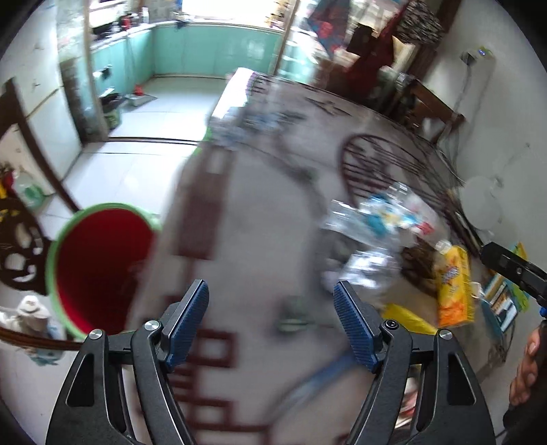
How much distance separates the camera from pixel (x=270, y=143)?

about 13.3 inches

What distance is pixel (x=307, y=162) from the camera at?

about 13.1 inches

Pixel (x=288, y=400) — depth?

about 6.0 inches

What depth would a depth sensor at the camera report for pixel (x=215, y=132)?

about 12.7 inches

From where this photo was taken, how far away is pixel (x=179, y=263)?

about 8.0 inches

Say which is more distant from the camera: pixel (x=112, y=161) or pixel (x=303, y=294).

pixel (x=112, y=161)

